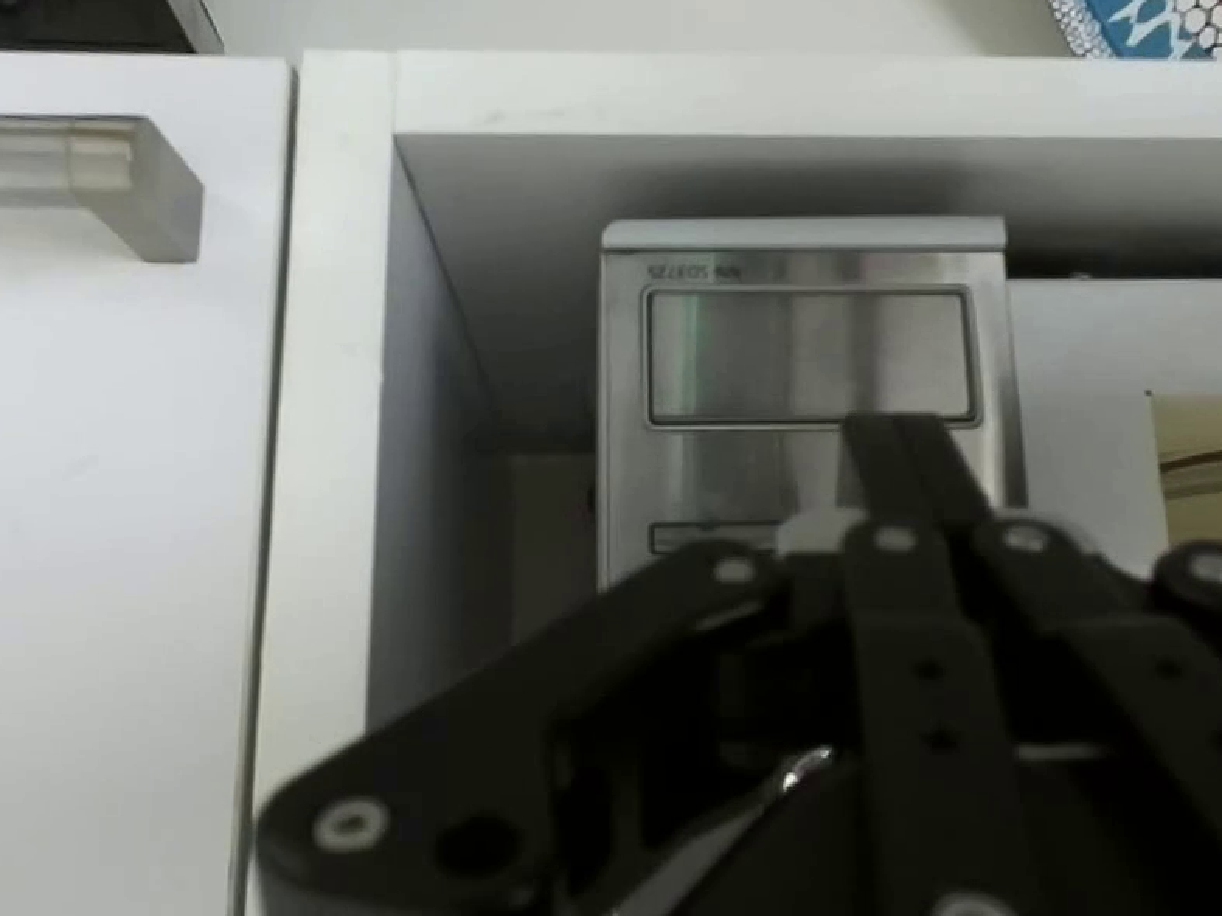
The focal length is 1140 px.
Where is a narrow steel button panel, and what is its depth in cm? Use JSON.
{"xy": [801, 357], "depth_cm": 23.3}
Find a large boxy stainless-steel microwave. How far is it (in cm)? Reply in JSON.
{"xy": [1084, 373], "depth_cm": 27.2}
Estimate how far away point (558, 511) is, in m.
0.570
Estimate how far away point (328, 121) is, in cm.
22.9
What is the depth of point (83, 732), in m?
0.198
